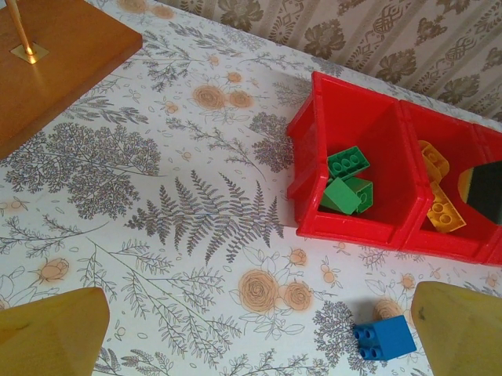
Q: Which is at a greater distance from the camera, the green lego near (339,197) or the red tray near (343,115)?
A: The red tray.
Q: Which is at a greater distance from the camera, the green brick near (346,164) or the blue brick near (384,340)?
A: The green brick.
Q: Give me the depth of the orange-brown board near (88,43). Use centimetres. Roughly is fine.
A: 34 cm.
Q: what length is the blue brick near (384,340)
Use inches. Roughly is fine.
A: 2 in.
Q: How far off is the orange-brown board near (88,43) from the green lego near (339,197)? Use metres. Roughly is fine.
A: 0.33 m.
